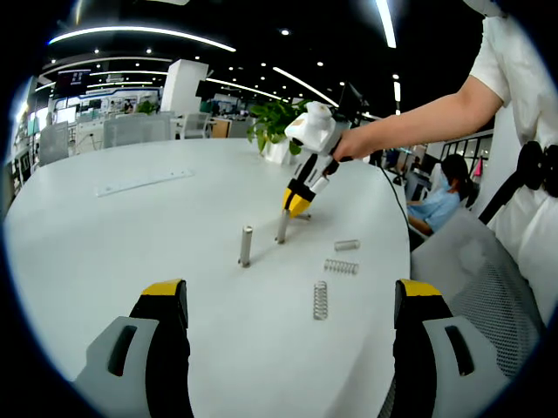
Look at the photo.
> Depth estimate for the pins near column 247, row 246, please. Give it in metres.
It's about 0.217 metres away.
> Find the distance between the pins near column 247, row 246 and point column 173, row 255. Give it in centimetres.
10.7 centimetres or so.
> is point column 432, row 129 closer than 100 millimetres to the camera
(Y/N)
N.
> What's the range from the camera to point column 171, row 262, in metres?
Depth: 0.197 metres.
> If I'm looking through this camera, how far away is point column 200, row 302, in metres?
Its depth is about 0.162 metres.
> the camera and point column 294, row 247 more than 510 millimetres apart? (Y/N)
N.
